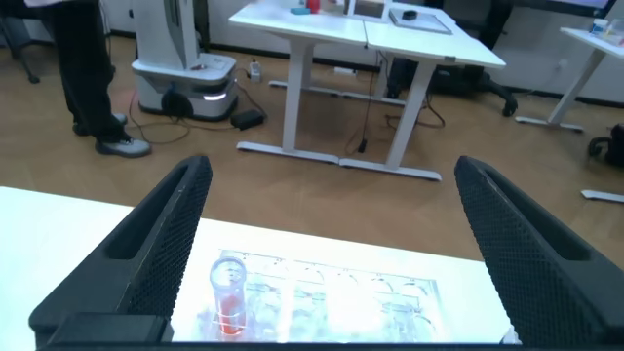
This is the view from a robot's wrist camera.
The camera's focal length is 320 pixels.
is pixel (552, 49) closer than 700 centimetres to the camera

Yep.

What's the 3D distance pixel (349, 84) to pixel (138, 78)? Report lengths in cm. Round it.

167 centimetres.

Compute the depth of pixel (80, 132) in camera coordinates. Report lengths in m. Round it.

1.74 metres.

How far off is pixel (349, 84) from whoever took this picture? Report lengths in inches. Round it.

111 inches.

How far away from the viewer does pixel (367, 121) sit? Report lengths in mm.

2275 millimetres.

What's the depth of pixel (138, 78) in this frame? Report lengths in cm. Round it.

191 centimetres.

